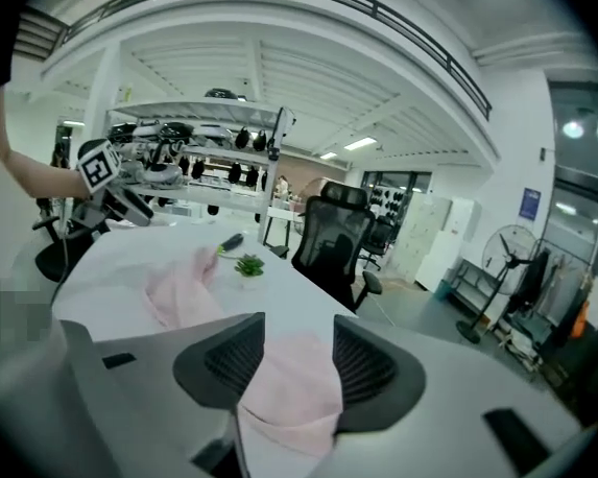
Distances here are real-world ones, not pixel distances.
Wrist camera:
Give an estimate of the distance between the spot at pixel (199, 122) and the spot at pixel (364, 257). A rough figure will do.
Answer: 371 cm.
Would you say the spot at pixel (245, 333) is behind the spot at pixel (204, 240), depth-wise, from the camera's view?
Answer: No.
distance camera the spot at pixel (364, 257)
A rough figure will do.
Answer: 339 cm.
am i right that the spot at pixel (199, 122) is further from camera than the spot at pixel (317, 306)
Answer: Yes.
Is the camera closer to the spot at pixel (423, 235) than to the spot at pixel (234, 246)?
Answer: No.
